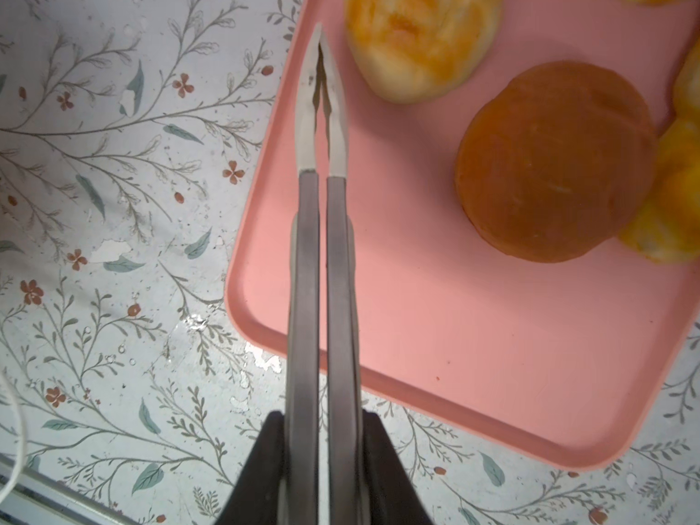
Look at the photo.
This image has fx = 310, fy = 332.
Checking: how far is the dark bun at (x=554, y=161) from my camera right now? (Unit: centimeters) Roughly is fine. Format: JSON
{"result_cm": 15}
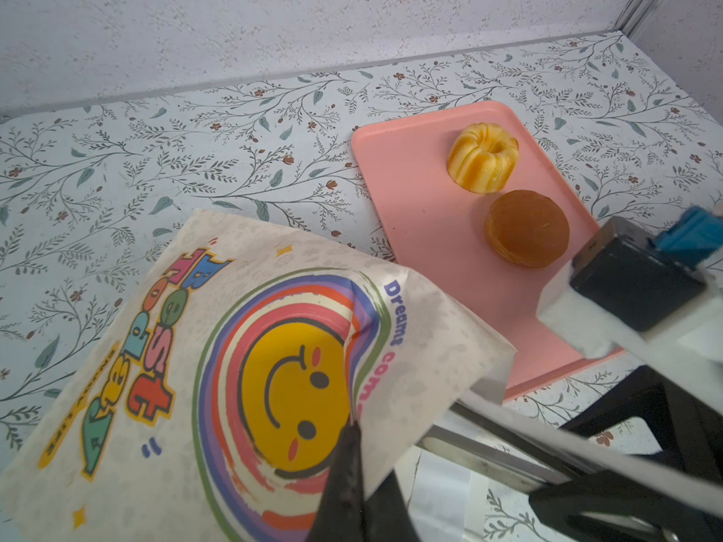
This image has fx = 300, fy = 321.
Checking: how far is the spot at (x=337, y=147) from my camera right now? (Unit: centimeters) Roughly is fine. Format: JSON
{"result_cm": 45}
